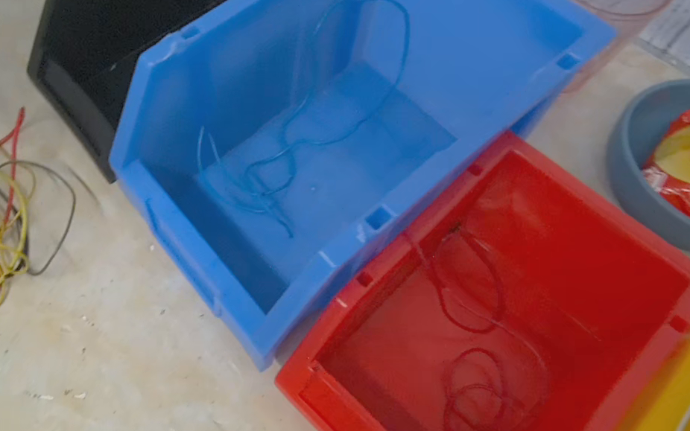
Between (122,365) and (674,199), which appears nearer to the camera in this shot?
(122,365)

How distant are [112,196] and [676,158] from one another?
0.366 meters

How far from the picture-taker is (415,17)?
0.367 m

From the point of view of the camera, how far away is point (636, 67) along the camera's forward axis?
18.51 inches

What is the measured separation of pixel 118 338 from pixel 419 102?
10.53 inches

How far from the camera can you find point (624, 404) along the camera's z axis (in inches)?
9.89

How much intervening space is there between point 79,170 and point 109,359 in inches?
5.46

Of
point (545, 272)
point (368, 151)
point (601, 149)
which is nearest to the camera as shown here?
point (545, 272)

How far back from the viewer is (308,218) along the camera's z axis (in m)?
0.352

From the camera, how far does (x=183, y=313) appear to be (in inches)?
12.08

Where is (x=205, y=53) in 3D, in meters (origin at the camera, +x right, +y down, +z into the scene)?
(-0.080, -0.085, 0.280)

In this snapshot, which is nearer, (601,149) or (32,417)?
(32,417)

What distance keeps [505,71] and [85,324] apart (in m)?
0.301

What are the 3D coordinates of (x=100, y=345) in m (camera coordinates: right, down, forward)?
(-0.153, 0.077, 0.286)

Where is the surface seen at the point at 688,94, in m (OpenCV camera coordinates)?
(0.213, -0.072, 0.410)

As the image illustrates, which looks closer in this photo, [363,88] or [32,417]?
[32,417]

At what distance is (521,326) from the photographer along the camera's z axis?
0.343m

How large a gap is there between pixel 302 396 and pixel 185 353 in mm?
81

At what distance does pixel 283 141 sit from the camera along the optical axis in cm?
37.6

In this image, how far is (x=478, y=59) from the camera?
0.356 meters

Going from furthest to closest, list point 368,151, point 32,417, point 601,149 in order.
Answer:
point 601,149 > point 368,151 > point 32,417

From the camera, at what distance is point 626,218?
0.303 m

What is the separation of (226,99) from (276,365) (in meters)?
0.161
